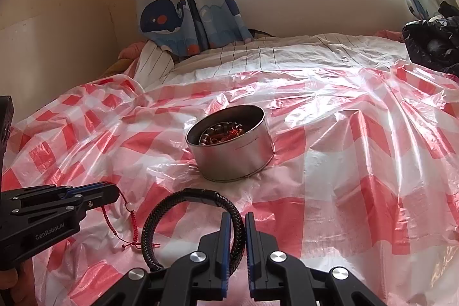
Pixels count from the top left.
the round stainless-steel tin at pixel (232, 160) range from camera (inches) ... 8.0
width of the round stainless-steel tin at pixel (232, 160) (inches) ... 3.3
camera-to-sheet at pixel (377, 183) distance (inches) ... 5.0
